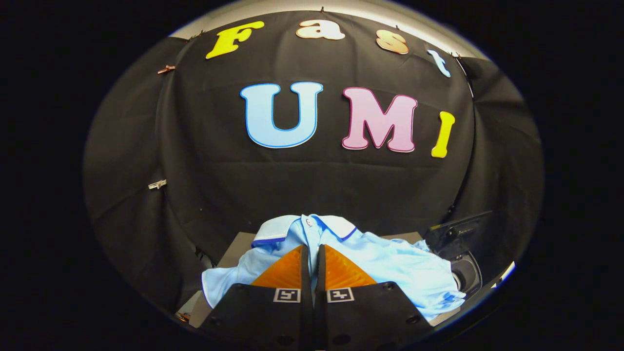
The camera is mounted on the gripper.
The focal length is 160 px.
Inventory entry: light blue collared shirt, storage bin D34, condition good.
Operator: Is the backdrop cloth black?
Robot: Yes, the backdrop cloth is black.
Operator: From the camera, how far is the point located at (240, 242) in inches? Use a full sentence.
Robot: Measured from the camera, the point located at (240, 242) is 10.8 inches away.
Operator: What's the z-distance of the point at (334, 137) from the camera in inches? Use a full sentence.
Robot: Looking through the camera, the point at (334, 137) is about 23.6 inches away.
Operator: Depth to the point at (184, 148), please. In inches, please. Use a full sentence.
Robot: The point at (184, 148) sits 21.7 inches from the camera.
Operator: Which is nearest the camera out of the point at (411, 106) and the point at (185, 228)? Use a full sentence.
Robot: Comparing the point at (411, 106) with the point at (185, 228), the nearer to the camera is the point at (411, 106).
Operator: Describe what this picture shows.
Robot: A fisheye view shows a two-fingered gripper with orange pads in front of a light blue garment, with colorful letters on a black cloth backdrop behind it.
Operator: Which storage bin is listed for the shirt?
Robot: The shirt is listed in storage bin D34.
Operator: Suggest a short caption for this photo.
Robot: A gripper reaches toward light blue clothing before a black curtain.
